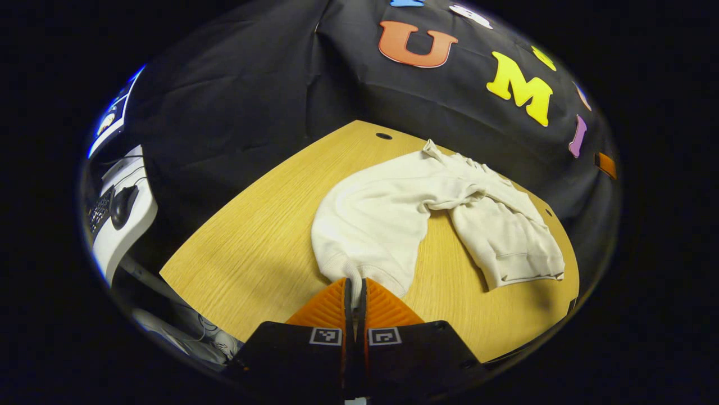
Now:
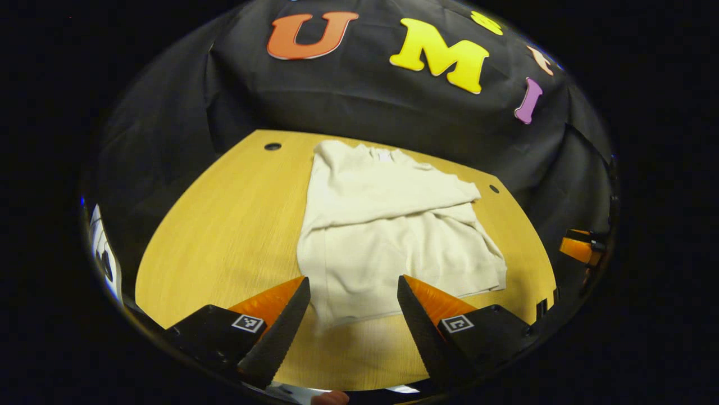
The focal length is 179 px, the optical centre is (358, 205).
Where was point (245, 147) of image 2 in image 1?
[352, 130]
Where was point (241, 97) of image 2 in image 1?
[347, 85]
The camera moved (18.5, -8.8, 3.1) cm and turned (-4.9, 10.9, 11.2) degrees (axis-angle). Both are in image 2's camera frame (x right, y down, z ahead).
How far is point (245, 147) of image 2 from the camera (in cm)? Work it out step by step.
In image 1: (352, 130)
Lens distortion: too large to triangulate
Estimated depth ~ 42.8 cm
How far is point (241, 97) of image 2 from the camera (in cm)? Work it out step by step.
In image 1: (347, 85)
Lens distortion: too large to triangulate
Estimated depth ~ 43.8 cm
